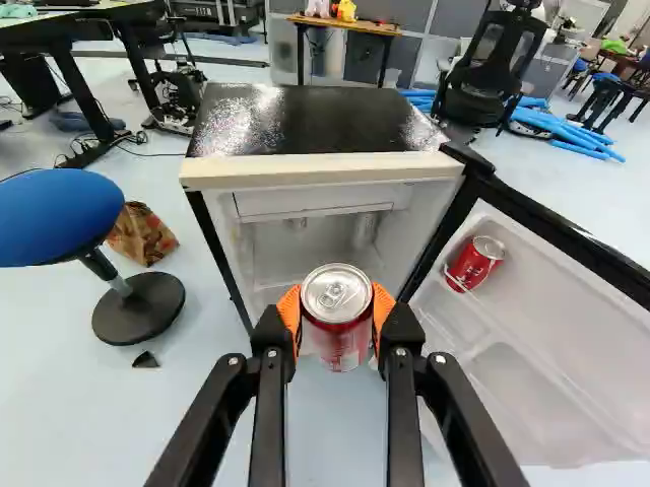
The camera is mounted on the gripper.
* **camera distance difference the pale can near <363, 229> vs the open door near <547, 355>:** 35 centimeters
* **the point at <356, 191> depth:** 45 centimeters
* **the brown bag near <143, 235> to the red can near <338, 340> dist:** 119 centimeters
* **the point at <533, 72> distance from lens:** 265 centimeters
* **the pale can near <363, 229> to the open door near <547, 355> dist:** 49 centimeters
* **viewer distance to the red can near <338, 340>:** 19 centimeters
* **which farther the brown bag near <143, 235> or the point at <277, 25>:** the point at <277, 25>
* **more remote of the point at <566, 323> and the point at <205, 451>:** the point at <566, 323>
